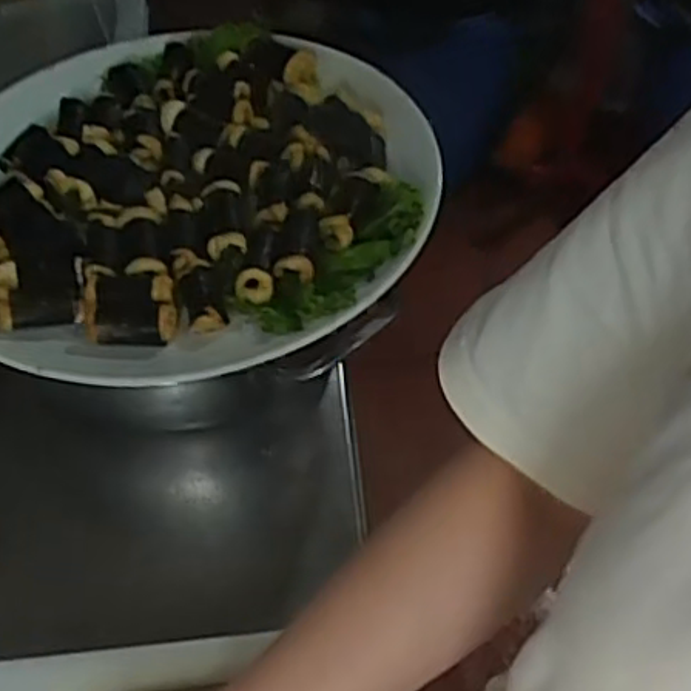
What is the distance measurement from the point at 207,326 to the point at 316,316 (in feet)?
0.22

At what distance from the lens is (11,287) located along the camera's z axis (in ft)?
1.71

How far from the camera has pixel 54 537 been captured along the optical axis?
0.57m

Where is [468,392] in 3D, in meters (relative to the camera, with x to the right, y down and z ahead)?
(0.048, 0.018, 0.355)

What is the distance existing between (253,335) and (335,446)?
0.12 m

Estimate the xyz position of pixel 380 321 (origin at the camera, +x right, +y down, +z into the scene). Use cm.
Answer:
(2.0, -1.4, 52.7)

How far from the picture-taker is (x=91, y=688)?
18.25 inches

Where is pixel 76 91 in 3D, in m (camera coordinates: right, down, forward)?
(-0.200, -0.188, 0.668)

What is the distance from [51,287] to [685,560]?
0.42m

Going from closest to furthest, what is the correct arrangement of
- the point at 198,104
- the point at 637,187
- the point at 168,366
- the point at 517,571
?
1. the point at 637,187
2. the point at 517,571
3. the point at 168,366
4. the point at 198,104

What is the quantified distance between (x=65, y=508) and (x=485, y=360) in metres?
0.36

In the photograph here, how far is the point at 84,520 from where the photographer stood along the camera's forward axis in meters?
0.59

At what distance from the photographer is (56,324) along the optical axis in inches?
20.84

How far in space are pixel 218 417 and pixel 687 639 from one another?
0.40 m

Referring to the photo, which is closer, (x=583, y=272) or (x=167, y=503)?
(x=583, y=272)

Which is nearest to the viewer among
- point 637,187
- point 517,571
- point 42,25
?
point 637,187

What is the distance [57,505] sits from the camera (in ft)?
1.95

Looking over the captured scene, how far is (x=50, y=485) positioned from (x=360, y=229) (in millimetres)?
267

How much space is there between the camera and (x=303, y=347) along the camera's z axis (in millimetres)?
507

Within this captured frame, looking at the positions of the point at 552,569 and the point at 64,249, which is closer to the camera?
the point at 552,569

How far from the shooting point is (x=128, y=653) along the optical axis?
1.541ft

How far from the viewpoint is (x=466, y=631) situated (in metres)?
0.40

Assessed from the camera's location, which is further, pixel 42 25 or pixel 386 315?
pixel 42 25
